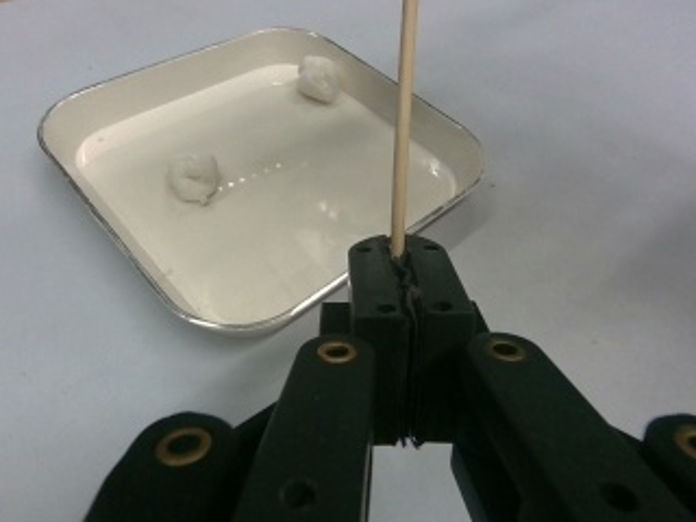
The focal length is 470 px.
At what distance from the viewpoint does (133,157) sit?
0.213 meters

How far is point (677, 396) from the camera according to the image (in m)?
0.166

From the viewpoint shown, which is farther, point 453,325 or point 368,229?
point 368,229

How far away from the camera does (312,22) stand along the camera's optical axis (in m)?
0.304

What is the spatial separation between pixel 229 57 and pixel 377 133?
0.090m

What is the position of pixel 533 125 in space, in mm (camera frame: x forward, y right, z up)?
(257, 101, 74)

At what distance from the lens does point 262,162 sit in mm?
219

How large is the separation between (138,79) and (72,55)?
0.071 m

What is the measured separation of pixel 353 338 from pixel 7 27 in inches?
12.44

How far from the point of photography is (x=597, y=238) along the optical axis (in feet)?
0.688

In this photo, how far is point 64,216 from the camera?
0.192 meters

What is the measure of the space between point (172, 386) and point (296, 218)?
3.25 inches

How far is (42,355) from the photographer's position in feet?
0.511

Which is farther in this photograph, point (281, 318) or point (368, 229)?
point (368, 229)

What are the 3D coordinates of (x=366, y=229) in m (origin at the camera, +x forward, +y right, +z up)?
(0.200, 0.008, 0.013)

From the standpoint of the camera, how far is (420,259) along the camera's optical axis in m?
0.096

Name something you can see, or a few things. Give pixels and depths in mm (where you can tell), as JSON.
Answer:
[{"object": "thin wooden skewer", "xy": [405, 118]}, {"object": "white tray", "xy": [103, 98], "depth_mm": 217}]

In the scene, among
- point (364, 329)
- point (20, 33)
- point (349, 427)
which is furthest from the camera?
point (20, 33)
